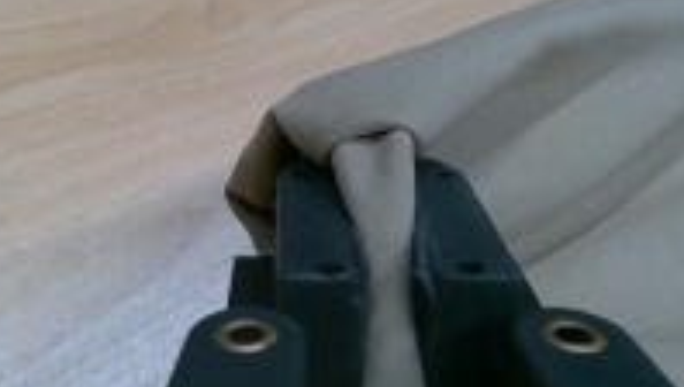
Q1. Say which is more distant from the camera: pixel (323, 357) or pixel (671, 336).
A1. pixel (671, 336)

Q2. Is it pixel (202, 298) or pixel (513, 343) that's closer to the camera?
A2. pixel (513, 343)

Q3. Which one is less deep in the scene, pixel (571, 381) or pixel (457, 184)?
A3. pixel (571, 381)

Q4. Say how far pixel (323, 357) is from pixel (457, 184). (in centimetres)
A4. 3.5 cm

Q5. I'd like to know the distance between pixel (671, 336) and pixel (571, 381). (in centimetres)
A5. 9.0 cm

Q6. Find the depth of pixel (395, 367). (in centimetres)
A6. 8.6 cm

